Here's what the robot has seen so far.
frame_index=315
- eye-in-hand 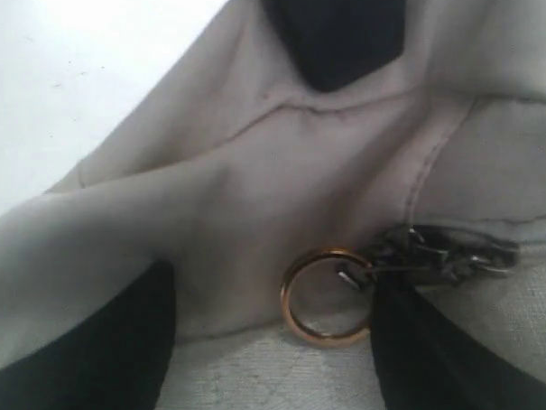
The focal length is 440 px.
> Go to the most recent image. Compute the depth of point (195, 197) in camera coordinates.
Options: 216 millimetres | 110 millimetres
110 millimetres
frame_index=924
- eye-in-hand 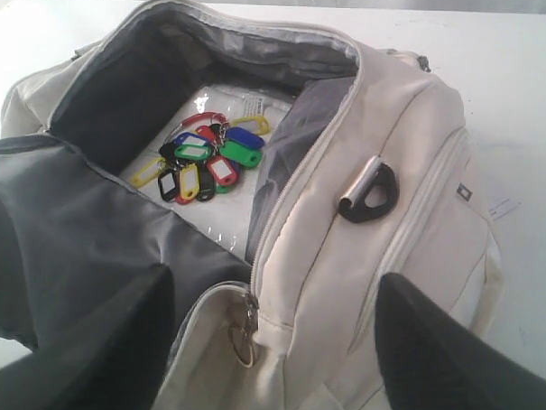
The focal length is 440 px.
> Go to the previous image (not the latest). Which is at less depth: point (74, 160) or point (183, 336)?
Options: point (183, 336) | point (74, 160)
point (183, 336)
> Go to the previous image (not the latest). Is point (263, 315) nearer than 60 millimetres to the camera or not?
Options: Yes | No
No
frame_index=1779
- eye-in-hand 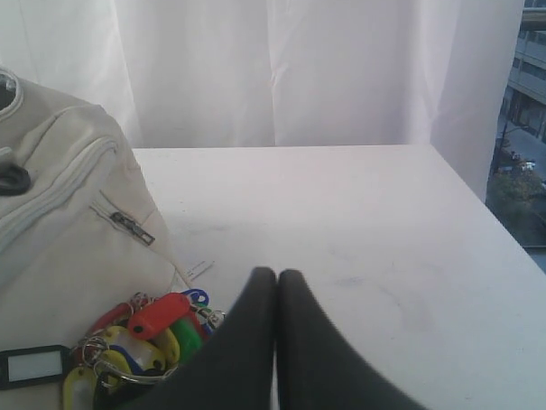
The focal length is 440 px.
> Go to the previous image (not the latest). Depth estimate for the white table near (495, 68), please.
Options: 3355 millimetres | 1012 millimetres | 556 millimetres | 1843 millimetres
556 millimetres
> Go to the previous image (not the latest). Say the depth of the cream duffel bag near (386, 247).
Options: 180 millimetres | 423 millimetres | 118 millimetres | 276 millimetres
276 millimetres
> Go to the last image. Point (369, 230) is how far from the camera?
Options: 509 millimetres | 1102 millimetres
509 millimetres
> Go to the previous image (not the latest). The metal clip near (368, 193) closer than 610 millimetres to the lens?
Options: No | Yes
Yes
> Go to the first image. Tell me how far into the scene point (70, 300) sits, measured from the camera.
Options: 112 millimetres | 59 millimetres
112 millimetres
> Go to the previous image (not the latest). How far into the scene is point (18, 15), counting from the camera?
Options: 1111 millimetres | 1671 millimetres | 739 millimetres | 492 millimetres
1111 millimetres
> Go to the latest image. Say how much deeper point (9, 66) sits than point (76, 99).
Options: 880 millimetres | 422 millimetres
422 millimetres
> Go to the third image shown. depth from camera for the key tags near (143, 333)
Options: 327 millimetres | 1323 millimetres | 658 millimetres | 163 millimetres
327 millimetres
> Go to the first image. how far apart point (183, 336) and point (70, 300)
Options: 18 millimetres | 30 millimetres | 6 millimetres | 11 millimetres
30 millimetres
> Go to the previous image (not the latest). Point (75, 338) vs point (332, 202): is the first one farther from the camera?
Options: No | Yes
No
